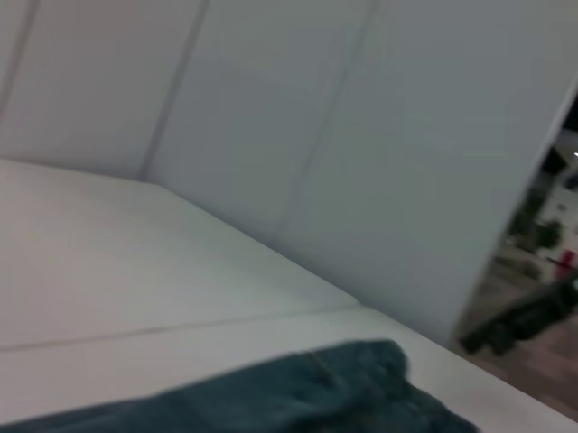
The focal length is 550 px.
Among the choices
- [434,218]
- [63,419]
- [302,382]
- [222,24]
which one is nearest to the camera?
[63,419]

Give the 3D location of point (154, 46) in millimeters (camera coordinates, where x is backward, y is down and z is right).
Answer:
(-1121, -350, -259)

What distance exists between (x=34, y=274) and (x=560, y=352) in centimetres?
369.1

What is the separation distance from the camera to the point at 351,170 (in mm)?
974

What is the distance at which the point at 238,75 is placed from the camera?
111.7 centimetres

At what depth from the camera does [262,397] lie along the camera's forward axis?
1.454ft

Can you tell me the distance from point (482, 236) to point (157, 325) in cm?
53.5

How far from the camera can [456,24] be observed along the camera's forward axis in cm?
88.8

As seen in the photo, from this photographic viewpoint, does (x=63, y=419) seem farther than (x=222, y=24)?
No

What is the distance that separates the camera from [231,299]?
69.1 cm

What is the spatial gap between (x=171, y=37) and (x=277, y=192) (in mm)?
402

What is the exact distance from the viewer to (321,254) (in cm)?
99.8

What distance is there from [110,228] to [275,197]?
1.181 ft

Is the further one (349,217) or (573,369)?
(573,369)

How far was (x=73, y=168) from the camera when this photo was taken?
3.579 ft

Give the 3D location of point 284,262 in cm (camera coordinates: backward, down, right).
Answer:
(-96.2, 7.7, 0.2)

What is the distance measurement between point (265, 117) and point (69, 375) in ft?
2.467

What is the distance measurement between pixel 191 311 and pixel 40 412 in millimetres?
257

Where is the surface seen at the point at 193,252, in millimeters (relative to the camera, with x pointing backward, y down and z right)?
(-830, 50, -135)

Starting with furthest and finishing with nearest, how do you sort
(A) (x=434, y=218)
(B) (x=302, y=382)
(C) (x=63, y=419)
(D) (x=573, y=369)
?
(D) (x=573, y=369)
(A) (x=434, y=218)
(B) (x=302, y=382)
(C) (x=63, y=419)

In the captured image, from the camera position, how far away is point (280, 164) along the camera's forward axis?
1057 millimetres

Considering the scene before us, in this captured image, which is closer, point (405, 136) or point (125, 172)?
point (405, 136)

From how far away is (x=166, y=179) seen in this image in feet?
3.971
